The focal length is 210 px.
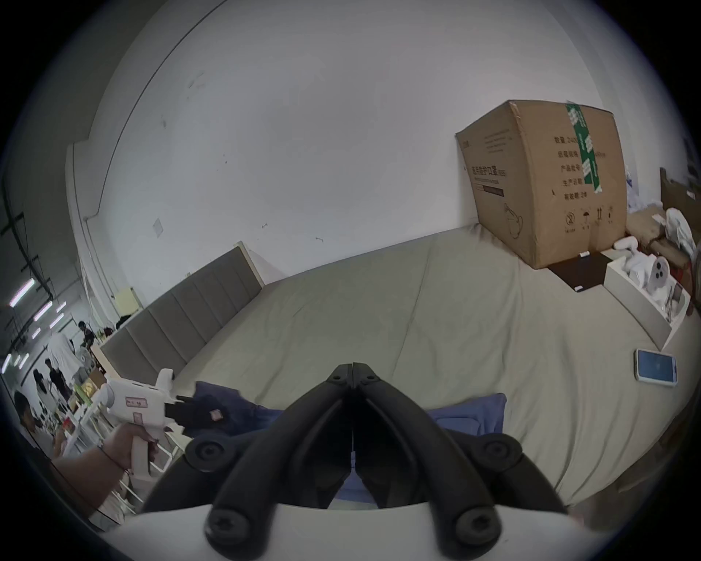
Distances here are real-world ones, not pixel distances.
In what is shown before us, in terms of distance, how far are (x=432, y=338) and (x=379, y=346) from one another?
0.13m

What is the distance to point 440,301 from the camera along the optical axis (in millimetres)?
547

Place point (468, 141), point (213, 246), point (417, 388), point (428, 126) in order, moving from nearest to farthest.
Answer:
point (417, 388)
point (468, 141)
point (428, 126)
point (213, 246)

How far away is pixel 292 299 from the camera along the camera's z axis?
3.254ft

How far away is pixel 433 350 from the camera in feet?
1.35

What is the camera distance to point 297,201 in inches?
45.68

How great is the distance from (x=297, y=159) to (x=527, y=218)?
1.14 m

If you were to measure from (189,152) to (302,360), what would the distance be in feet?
5.80

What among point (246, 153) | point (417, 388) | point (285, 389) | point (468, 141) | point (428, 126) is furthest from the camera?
point (246, 153)

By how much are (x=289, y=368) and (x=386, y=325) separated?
0.978ft

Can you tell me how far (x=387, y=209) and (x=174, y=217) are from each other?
187.2cm

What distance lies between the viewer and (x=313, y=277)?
116.9 centimetres

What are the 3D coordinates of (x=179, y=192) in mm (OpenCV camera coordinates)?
(-1486, -768, 1283)

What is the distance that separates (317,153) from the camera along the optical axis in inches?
39.50

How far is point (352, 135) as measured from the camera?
0.92 metres

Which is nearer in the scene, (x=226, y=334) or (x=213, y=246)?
(x=226, y=334)

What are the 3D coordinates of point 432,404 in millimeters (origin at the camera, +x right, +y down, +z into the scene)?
(144, 217, 304)

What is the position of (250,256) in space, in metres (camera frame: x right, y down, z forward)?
(-0.745, -0.180, 1.422)

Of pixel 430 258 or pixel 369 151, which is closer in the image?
pixel 430 258

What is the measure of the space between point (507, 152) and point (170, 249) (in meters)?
2.62

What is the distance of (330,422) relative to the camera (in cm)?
6.9

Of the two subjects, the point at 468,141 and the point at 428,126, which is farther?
the point at 428,126

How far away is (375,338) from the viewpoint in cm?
52.2
